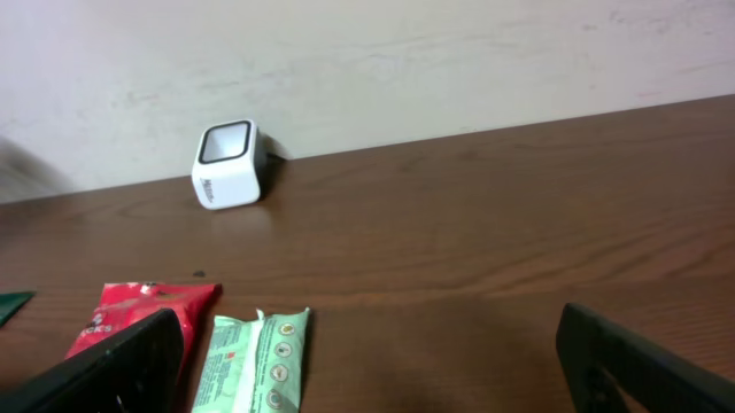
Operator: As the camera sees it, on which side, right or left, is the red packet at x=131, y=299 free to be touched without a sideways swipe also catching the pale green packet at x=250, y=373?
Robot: left
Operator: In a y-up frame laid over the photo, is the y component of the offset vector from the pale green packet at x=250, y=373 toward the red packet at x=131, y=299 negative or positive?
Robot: positive
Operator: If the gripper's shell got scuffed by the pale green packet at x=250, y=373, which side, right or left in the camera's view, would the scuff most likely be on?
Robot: left
